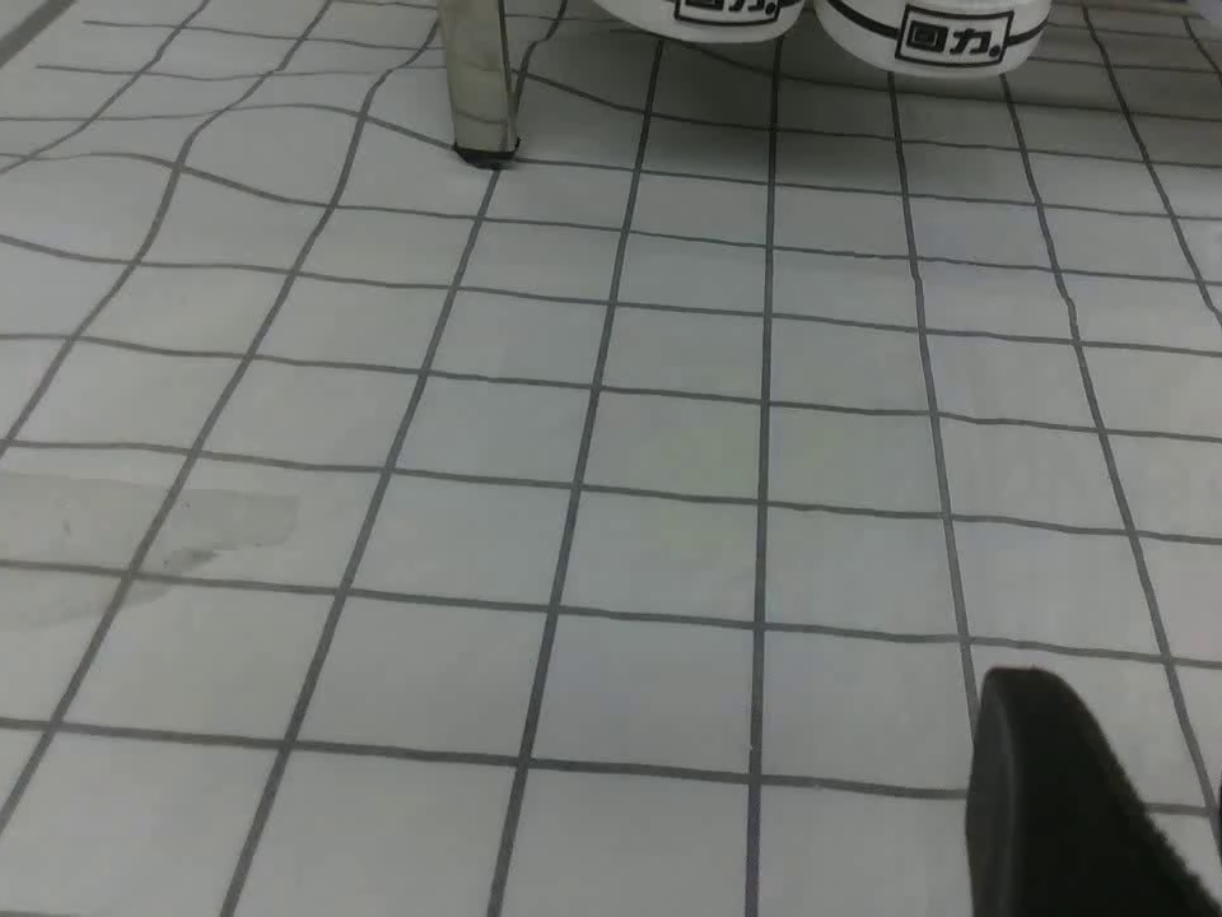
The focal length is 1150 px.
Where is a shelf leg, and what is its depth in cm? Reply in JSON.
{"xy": [479, 77], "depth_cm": 38.2}
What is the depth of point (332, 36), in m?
0.47
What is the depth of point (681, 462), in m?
0.31
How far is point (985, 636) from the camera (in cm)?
27.3
